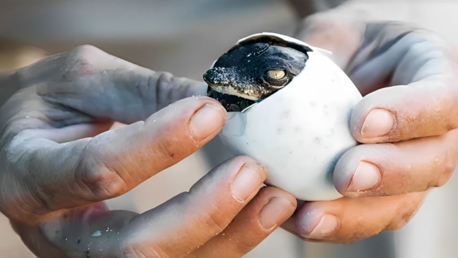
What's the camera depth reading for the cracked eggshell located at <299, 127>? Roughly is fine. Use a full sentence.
From where the picture was taken, the cracked eggshell located at <299, 127> is about 23 cm away.
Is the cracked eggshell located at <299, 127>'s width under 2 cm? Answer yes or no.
No
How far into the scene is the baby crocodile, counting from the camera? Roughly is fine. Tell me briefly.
The baby crocodile is at a depth of 23 cm.
